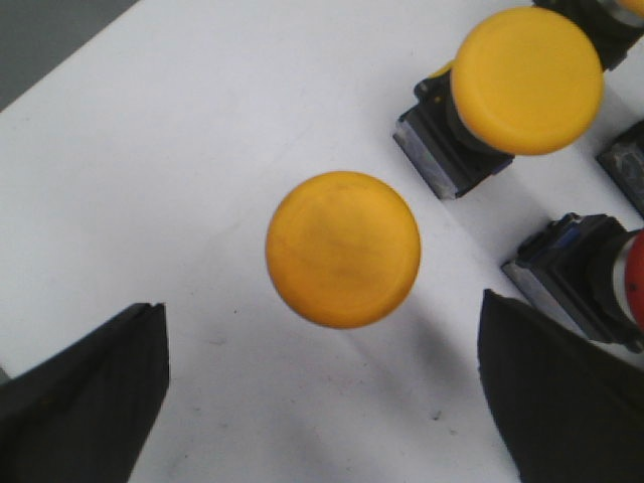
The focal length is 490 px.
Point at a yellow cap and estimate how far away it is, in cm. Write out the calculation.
Pixel: (343, 240)
Opposite edges: (343, 172), (343, 327)
Span in pixels = 327 - 172 = 155 px
Real span ≈ 3.8 cm
Distance = focal length · real span / span in pixels = 490 · 3.8 / 155 = 12.0 cm
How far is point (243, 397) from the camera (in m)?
0.186
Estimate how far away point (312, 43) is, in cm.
20.3
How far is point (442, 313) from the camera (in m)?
0.194
